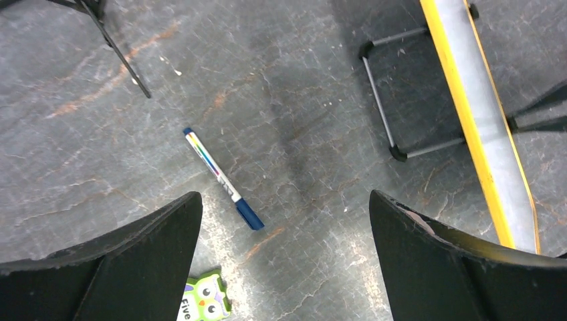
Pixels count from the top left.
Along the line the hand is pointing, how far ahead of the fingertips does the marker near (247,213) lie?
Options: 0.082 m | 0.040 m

0.082 m

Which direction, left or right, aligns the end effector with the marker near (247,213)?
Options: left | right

left

